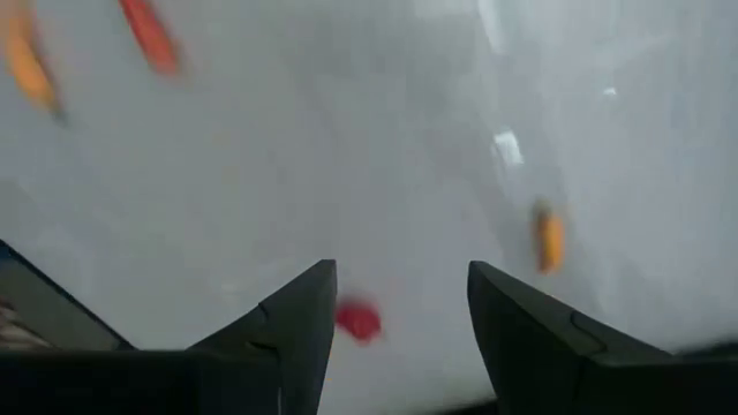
In camera coordinates, the spot at pixel (178, 317) has a depth of 311 millimetres.
Of the spot at pixel (429, 241) and the spot at pixel (487, 325), the one farther from the camera is the spot at pixel (429, 241).
The distance from the camera to the spot at pixel (32, 276) is 289 millimetres.
